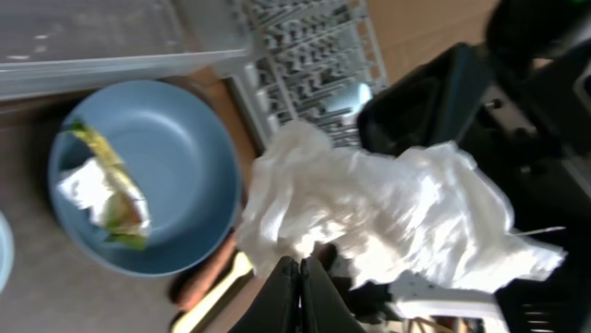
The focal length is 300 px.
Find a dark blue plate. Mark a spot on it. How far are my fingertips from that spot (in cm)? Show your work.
Where the fingertips would meet: pixel (294, 273), depth ≈ 9.5 cm
Dark blue plate: pixel (162, 129), depth ≈ 36.0 cm
Ahead = object depth - fingertip depth = 36.0 - 9.5 = 26.5 cm
Right of the fingertips ≈ -16.1 cm
Down from the fingertips ≈ -7.8 cm
Distance = sqrt(ahead^2 + right^2 + down^2) = sqrt(26.5^2 + (-16.1)^2 + (-7.8)^2) = 32.0 cm
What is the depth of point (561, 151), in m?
0.138
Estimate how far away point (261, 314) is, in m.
0.059
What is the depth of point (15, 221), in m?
0.248
